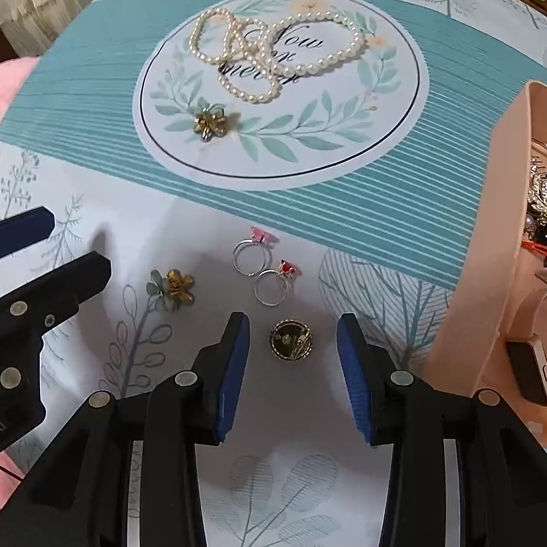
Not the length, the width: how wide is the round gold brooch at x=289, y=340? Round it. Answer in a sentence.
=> The breadth of the round gold brooch at x=289, y=340 is about 2 cm.
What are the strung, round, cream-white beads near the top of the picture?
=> They are pearl-like bead jewellery, such as bracelets or a necklace.
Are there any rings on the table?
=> Yes, there are.
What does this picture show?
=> Black gripper jaws reach over a patterned tabletop with assorted jewellery on it, beside a peach-coloured tray holding more items.
